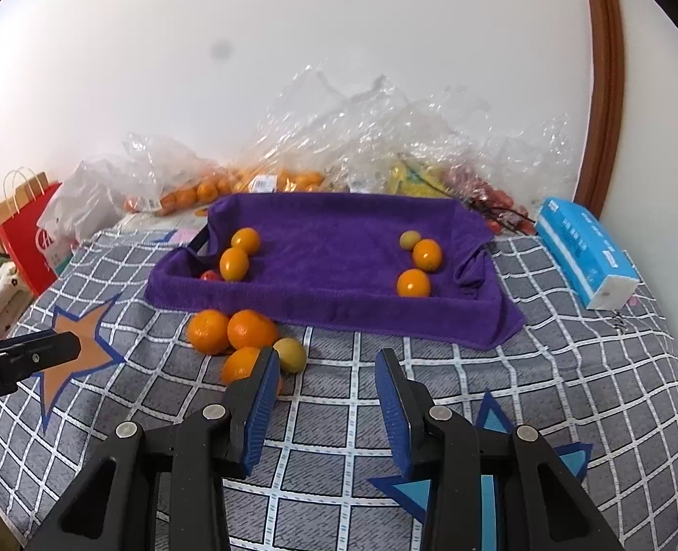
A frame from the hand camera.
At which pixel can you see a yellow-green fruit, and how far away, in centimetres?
[290, 355], 21.8 centimetres
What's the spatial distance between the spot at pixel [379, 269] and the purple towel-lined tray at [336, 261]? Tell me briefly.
Somewhere around 5.0 centimetres.
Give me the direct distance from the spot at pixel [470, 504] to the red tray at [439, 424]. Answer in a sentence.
I can't answer that: there isn't a red tray in the photo.
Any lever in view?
No
